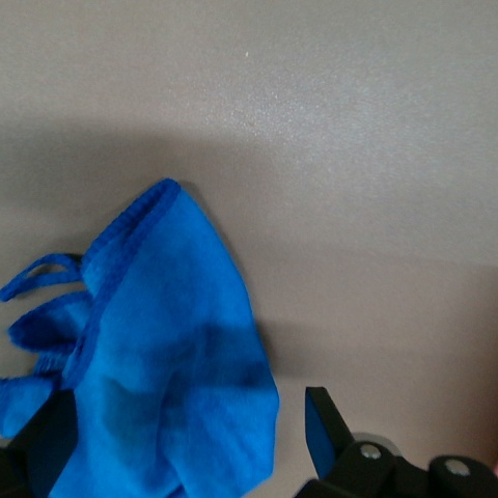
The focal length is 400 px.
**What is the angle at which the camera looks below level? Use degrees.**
75

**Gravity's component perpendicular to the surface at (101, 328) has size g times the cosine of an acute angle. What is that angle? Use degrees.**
11

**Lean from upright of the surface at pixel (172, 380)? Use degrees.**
76

